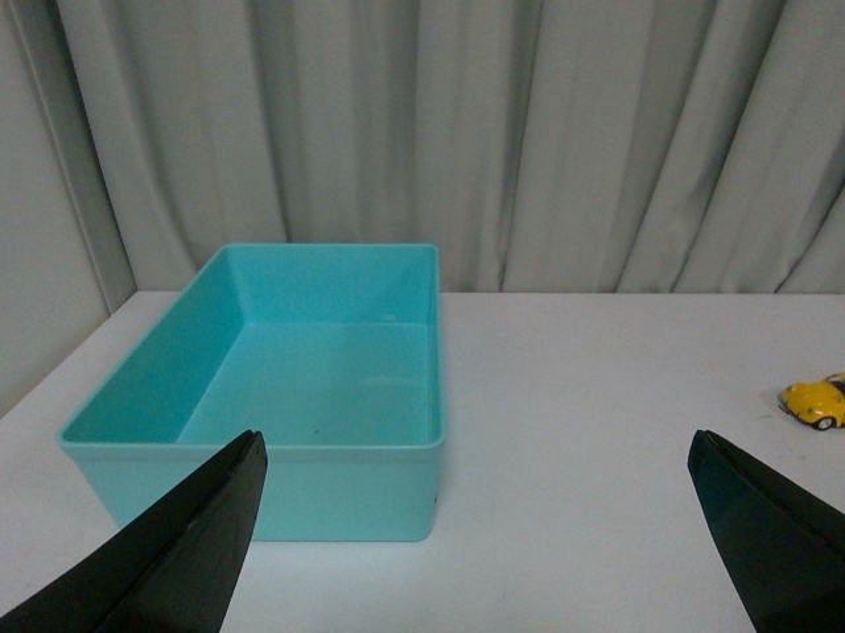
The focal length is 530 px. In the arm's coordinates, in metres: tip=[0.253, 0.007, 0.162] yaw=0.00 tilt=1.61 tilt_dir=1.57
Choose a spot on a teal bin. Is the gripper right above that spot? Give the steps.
Teal bin: pixel (337, 493)
Going straight down, the gripper lands: below the image
Gap right in the image: about -0.057 m
Gap up in the image: about 0.164 m
Image right, in the arm's axes = (cos(yaw), sin(yaw)) = (cos(0.00), sin(0.00)) = (1.000, 0.000)
Image up, in the arm's axes = (-sin(yaw), cos(yaw)) = (0.000, 1.000)
Move = gap right * image right + gap up * image up = -0.057 * (1.000, 0.000) + 0.164 * (0.000, 1.000) = (-0.057, 0.164) m
New position = tip + move = (0.253, 0.007) + (-0.057, 0.164) = (0.196, 0.171) m
Distance to move = sqrt((-0.057)^2 + 0.164^2) = 0.174 m
Lined up (within 0.02 m)? 0.174 >= 0.02, so no
